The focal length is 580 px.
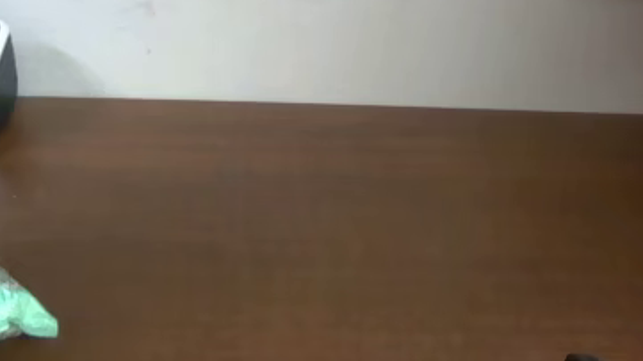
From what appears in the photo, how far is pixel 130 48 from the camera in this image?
582mm

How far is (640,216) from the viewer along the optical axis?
49.8cm

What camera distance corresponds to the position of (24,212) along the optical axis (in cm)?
41.0

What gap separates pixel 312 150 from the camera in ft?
1.783

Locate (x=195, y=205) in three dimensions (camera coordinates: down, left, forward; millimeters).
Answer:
(19, 99, 442)

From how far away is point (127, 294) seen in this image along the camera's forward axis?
0.348m

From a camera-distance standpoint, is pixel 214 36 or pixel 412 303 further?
pixel 214 36

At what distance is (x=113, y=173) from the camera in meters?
0.472

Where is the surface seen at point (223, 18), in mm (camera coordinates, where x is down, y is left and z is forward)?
(-165, 100, 579)

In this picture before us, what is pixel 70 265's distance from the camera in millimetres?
365

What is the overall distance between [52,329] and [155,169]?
210 millimetres

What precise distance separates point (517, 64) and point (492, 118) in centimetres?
6.3

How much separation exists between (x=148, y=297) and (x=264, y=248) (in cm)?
9.2

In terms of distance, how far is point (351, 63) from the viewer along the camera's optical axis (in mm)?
621

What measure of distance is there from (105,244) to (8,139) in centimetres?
20.0

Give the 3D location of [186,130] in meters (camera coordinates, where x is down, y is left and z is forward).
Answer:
(-0.049, 0.133, 0.553)

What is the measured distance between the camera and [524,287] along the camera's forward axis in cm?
39.9

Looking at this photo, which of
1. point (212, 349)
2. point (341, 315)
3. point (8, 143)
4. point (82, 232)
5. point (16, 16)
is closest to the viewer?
point (212, 349)

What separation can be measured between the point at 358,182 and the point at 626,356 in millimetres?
226

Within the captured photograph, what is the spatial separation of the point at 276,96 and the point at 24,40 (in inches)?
10.68

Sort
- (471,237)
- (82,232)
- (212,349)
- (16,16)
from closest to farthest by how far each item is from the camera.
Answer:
(212,349), (82,232), (471,237), (16,16)

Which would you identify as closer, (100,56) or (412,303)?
(412,303)

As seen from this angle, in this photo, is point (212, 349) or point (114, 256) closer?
point (212, 349)
